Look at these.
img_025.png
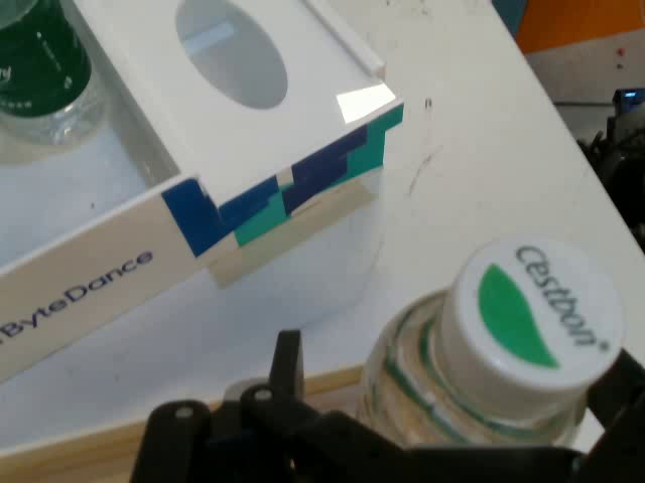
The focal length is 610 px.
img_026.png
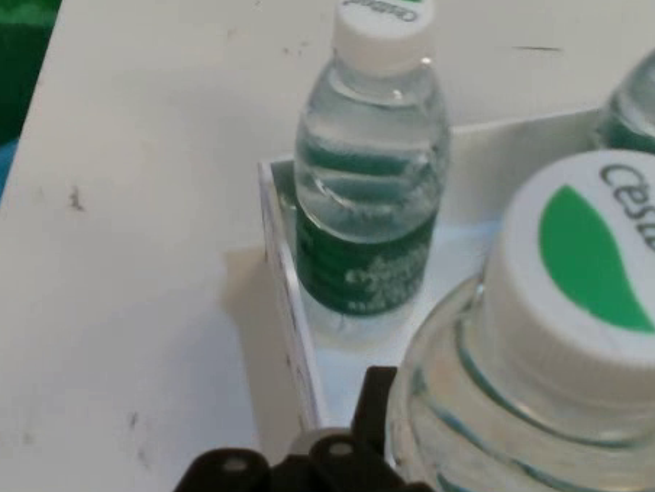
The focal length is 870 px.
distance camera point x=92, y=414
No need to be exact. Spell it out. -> four hundred ten millimetres
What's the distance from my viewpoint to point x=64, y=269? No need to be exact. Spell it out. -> four hundred fifty-seven millimetres
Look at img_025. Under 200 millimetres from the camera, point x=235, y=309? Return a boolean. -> false
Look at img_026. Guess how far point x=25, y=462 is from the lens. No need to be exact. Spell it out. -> three hundred ninety-seven millimetres
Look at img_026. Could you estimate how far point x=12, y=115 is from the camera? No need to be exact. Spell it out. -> eight hundred twenty-six millimetres
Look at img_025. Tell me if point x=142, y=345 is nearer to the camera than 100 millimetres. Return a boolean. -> false
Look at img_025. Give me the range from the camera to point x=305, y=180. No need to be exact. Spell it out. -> two hundred ninety-nine millimetres
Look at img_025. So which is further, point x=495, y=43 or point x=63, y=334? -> point x=495, y=43
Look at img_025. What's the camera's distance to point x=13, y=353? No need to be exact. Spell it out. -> two hundred ninety-two millimetres
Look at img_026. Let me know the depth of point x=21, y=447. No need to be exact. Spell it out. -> four hundred one millimetres
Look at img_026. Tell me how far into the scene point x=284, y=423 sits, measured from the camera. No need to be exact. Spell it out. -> four hundred seven millimetres
